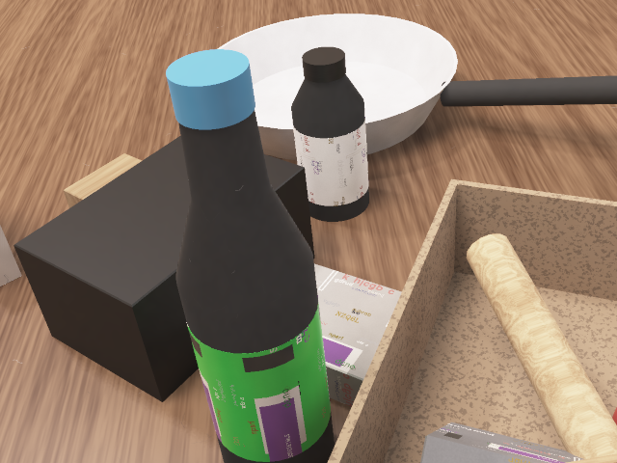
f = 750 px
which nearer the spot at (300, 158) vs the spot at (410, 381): spot at (410, 381)
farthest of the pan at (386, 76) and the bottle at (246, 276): pan
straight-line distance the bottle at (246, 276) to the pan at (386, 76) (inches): 19.6
